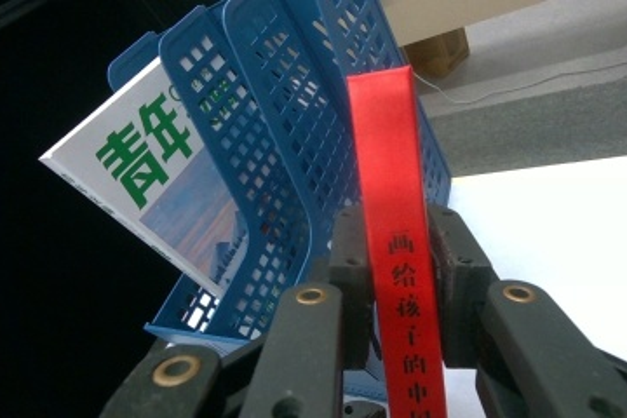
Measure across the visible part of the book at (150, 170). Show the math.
Real size ≈ 17.9 cm
Edge pixels: (98, 109), (236, 269)
Apparent size = √((236 - 98)² + (269 - 109)²) = 211 px
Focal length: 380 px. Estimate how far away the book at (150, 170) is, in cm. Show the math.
Depth = focal length · real size / apparent size = 380 · 17.9 / 211 = 32.2 cm
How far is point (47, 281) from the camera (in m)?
1.020
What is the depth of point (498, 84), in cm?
166.7
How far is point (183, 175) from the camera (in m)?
0.335
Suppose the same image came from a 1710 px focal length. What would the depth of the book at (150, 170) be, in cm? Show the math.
Depth = focal length · real size / apparent size = 1710 · 17.9 / 211 = 145.1 cm
